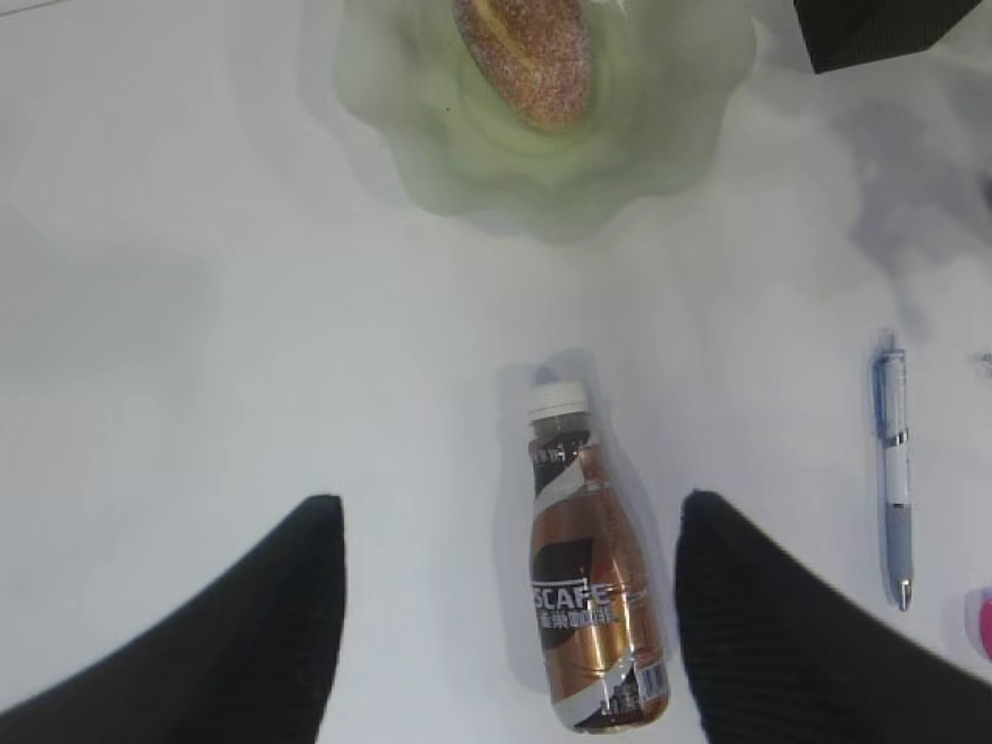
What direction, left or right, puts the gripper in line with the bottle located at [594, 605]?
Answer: right
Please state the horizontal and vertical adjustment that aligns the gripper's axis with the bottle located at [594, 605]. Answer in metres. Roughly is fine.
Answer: right: 0.04 m; down: 0.17 m
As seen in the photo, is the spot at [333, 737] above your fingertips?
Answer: no
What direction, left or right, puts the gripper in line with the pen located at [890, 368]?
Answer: right
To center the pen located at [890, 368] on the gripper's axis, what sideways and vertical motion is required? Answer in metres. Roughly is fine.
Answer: right: 0.21 m; down: 0.09 m
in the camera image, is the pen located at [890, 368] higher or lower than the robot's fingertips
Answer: higher
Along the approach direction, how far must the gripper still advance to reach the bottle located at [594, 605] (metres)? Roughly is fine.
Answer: 0.19 m
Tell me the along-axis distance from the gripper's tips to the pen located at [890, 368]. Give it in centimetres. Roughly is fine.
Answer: 29 cm
